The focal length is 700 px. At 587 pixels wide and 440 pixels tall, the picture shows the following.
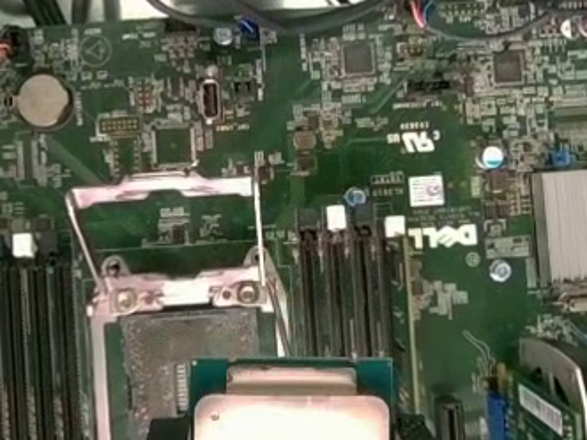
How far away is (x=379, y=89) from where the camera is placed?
0.27 metres

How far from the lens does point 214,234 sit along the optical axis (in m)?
0.27

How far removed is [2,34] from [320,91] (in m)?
0.12

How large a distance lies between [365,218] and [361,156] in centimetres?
2.9

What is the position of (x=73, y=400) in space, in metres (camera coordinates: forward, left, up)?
(0.268, 0.084, -0.068)

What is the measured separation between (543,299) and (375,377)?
0.468 feet

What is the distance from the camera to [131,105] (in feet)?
0.88

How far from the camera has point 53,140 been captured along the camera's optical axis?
0.27 meters

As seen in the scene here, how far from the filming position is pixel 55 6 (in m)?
0.28

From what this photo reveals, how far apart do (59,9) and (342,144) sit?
128mm

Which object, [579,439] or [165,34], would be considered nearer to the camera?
[579,439]

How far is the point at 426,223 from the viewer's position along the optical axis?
27.6 cm

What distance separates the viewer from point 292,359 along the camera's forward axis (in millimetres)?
160

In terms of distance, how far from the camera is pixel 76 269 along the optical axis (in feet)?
0.88

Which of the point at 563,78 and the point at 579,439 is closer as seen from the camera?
the point at 579,439

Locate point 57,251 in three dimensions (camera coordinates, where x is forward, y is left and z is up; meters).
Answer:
(0.258, 0.088, -0.012)

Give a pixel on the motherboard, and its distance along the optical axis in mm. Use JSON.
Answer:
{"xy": [432, 170], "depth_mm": 275}
